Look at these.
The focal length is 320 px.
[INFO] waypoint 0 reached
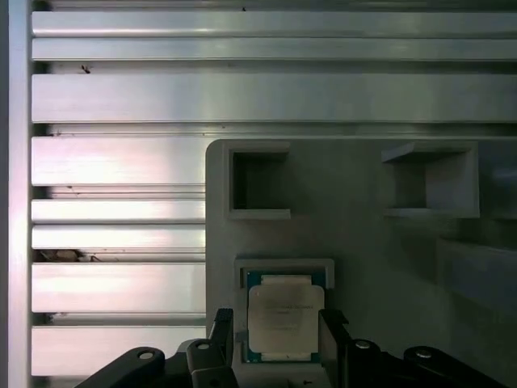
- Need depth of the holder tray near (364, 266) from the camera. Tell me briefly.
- Around 19.4 cm.
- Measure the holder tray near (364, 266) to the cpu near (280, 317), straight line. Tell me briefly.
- Best guess: 6.0 cm.
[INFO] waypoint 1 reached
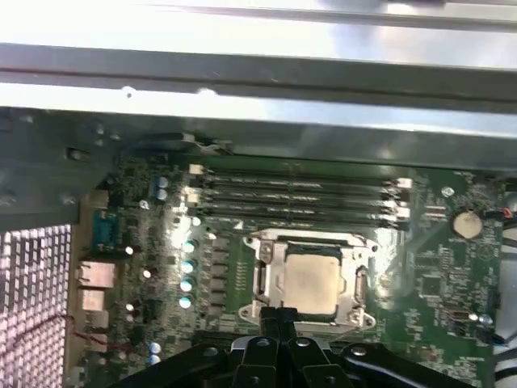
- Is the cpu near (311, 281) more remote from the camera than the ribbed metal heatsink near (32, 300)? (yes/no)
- yes
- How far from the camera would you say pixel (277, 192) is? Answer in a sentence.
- The camera is 24.4 cm from pixel (277, 192).
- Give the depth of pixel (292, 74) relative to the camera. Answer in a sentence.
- That's 9.3 cm.
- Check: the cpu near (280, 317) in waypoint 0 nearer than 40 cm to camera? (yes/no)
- yes
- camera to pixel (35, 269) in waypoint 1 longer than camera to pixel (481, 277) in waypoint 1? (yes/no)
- no
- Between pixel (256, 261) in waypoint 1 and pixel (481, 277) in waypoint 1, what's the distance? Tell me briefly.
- Roughly 17.3 cm.
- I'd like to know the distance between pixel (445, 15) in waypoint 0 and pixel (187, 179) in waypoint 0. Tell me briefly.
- Close to 19.4 cm.
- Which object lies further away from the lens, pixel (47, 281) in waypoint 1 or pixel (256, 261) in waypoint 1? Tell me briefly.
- Looks like pixel (256, 261) in waypoint 1.
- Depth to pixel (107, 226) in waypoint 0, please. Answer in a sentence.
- I'd estimate 20.1 cm.
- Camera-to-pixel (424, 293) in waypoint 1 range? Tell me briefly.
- Close to 24.4 cm.
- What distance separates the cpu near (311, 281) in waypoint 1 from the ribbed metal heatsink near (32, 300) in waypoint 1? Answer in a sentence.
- That's roughly 17.7 cm.
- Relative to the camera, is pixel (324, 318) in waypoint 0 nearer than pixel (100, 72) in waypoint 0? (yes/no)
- yes
